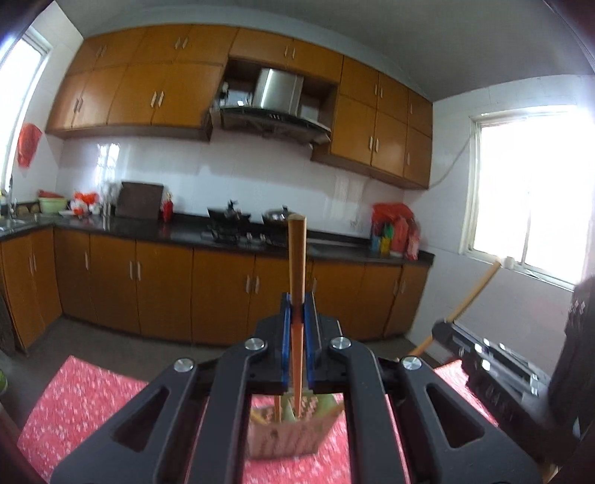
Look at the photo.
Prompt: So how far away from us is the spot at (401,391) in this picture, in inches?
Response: 2

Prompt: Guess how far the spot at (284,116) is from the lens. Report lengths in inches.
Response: 53

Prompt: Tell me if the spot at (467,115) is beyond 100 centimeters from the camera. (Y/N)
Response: Y

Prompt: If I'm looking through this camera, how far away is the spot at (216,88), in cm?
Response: 125

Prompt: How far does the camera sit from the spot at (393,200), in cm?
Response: 225

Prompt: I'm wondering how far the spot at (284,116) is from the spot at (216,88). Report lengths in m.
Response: 0.53

